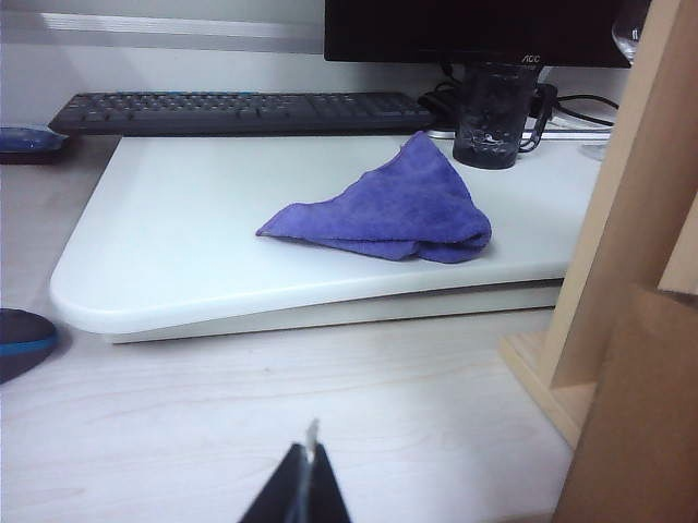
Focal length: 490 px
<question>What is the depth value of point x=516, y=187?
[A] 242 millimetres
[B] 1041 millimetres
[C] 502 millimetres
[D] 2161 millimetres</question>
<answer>[C] 502 millimetres</answer>
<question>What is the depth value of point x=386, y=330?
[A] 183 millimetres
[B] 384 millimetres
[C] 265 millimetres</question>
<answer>[B] 384 millimetres</answer>
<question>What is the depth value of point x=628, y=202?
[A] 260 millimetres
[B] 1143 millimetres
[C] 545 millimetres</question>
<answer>[A] 260 millimetres</answer>
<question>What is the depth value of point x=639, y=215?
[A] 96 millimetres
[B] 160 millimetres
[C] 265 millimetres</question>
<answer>[C] 265 millimetres</answer>
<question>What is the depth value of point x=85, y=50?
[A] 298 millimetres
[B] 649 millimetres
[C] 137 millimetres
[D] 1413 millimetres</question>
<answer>[B] 649 millimetres</answer>
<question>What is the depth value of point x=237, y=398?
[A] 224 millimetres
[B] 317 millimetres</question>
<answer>[B] 317 millimetres</answer>
